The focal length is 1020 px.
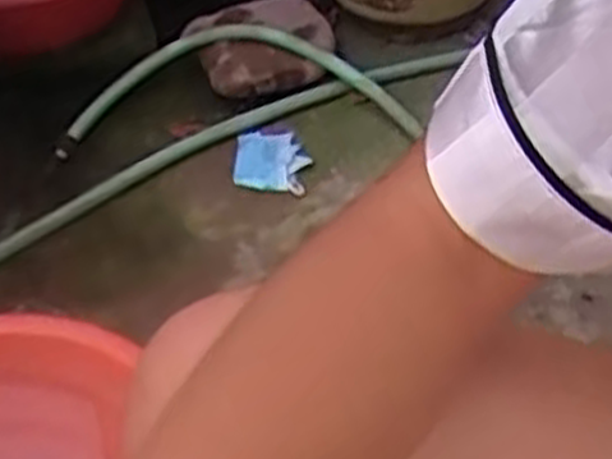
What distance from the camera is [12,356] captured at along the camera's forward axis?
0.871 m

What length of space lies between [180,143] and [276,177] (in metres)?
0.129

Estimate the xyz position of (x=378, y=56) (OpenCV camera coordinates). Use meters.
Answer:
(0.097, -0.229, 1.346)

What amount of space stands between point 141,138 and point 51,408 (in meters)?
0.423

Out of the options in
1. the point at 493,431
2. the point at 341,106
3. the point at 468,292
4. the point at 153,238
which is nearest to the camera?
the point at 468,292

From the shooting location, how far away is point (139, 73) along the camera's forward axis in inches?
49.64

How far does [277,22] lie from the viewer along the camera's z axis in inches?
49.80

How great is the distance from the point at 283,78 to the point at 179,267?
11.81 inches

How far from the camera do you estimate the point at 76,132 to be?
1.211 metres

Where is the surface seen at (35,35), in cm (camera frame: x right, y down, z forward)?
(-32.5, -23.3, 120.4)

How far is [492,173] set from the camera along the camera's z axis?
0.298m

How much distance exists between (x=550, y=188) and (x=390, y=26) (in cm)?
104.7

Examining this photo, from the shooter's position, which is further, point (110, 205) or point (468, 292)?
point (110, 205)

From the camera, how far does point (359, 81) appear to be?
1.231 meters

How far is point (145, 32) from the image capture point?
1267mm

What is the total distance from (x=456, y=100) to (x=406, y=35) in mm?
1032

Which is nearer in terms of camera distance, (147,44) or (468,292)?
(468,292)

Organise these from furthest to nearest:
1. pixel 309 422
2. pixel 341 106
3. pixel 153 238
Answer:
pixel 341 106
pixel 153 238
pixel 309 422

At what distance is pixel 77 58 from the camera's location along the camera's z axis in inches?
49.29

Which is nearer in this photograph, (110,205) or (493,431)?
(493,431)

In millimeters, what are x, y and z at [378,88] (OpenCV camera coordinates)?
(87, -168, 1214)

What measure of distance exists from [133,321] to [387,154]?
1.191 feet

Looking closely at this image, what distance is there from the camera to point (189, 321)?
14.77 inches
